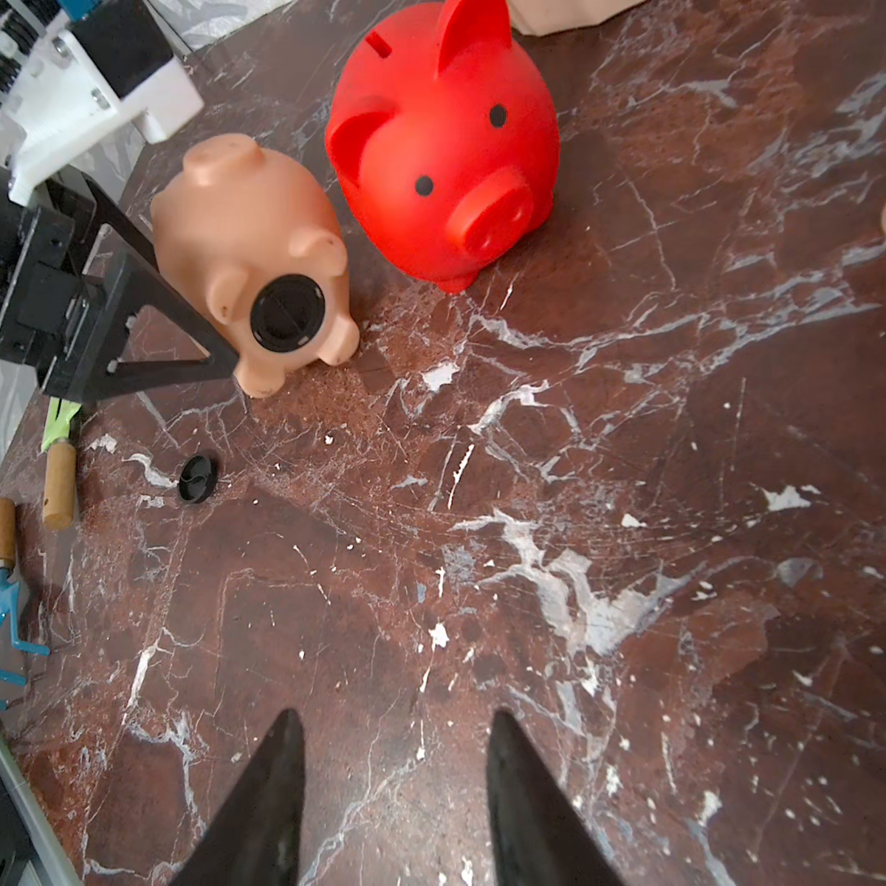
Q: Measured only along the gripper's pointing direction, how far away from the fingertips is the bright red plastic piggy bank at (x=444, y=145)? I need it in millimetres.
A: Roughly 165 millimetres.
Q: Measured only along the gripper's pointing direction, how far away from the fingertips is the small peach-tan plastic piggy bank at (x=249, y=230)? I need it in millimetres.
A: Roughly 209 millimetres.
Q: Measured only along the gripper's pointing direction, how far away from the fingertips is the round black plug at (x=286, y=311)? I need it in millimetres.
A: Roughly 219 millimetres.
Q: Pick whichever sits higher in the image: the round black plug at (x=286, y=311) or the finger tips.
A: The round black plug at (x=286, y=311).
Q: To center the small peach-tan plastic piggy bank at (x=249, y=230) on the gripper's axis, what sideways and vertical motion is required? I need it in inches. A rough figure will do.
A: Left 3 inches; up 3 inches.
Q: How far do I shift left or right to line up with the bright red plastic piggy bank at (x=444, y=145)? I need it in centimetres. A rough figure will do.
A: Right 2 centimetres.
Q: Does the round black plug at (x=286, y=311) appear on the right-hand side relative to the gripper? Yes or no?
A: No.
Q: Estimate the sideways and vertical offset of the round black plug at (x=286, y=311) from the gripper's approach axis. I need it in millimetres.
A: Left 61 millimetres; up 26 millimetres.
